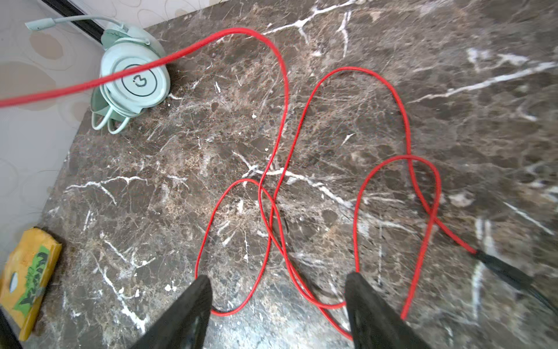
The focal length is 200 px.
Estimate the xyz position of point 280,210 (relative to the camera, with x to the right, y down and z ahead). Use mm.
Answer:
(3, 42, 230)

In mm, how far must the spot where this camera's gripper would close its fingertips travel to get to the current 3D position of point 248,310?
154

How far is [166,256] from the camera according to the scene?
28.2 centimetres

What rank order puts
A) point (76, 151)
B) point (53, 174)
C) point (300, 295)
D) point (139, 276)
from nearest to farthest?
1. point (300, 295)
2. point (139, 276)
3. point (76, 151)
4. point (53, 174)

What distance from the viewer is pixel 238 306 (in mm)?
220

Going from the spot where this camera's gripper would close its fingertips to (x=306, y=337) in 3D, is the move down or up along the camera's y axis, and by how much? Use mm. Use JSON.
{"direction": "down", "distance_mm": 97}

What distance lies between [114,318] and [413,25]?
54.4 cm

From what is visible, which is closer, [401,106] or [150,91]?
[401,106]

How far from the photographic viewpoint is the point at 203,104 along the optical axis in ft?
1.11

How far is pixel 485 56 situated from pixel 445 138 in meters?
0.09

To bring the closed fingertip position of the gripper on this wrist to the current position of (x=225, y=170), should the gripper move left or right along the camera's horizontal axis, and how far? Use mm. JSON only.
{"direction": "left", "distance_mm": 75}

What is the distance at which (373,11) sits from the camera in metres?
0.25

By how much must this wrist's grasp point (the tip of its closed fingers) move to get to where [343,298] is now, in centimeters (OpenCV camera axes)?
(6.1, 5.9, 8.7)

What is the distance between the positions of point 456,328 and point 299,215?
147 millimetres

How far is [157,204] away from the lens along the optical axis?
0.32 meters

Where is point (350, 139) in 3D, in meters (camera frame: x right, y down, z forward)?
(0.080, -0.034, 0.218)

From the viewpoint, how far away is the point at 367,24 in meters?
0.25

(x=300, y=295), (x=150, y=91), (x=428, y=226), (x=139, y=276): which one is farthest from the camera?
(x=150, y=91)

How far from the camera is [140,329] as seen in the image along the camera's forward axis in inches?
10.56

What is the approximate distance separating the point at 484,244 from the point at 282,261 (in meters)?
0.17

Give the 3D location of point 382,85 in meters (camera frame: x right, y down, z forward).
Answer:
(0.116, -0.091, 0.219)

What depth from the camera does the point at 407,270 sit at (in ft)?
0.55

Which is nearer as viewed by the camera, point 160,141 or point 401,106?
point 401,106

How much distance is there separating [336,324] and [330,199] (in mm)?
107

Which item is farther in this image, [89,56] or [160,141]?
[89,56]

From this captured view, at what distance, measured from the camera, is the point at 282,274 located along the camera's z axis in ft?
0.69
